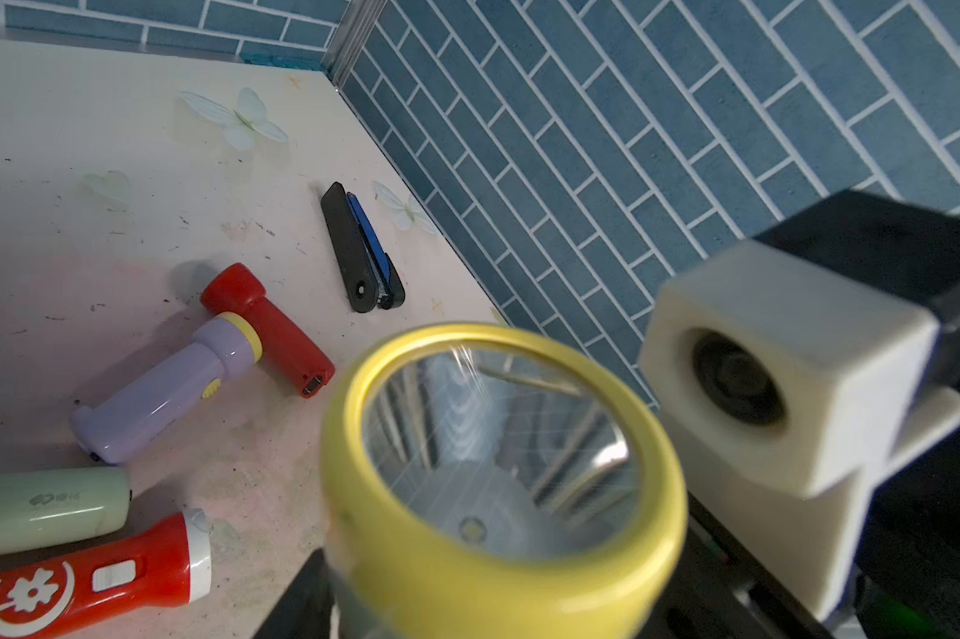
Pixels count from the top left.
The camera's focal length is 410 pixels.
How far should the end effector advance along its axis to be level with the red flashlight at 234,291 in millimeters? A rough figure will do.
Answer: 244
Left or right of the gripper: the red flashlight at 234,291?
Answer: left
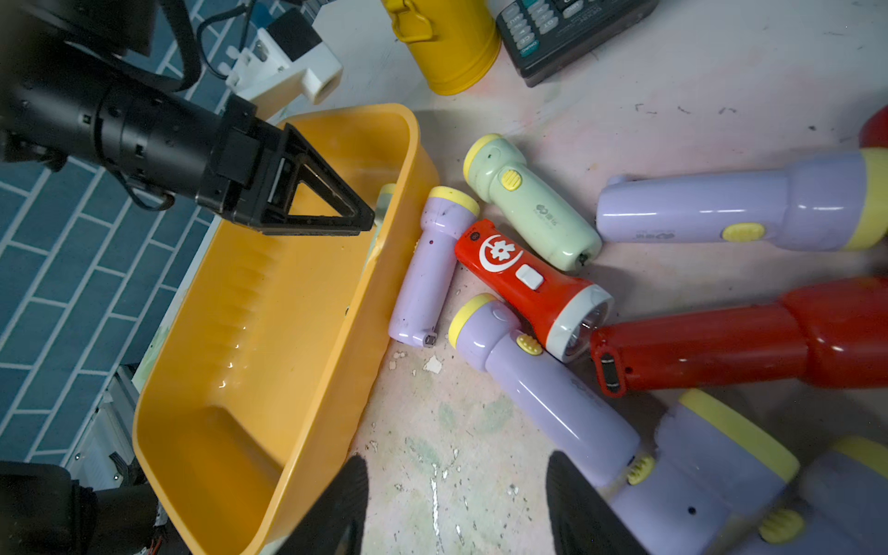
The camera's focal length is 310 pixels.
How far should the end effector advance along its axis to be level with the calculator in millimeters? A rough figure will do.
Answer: 283
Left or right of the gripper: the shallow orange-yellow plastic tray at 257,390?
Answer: left
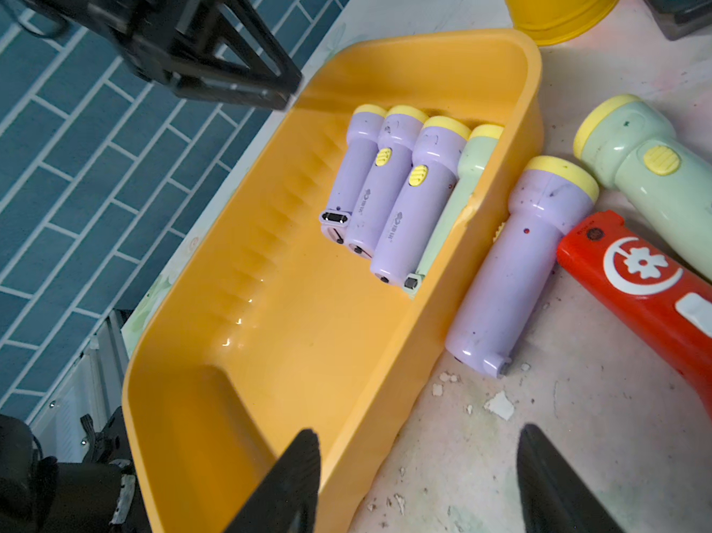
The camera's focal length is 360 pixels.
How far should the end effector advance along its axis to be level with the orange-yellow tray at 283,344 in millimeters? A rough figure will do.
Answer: 182
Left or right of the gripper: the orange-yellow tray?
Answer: left
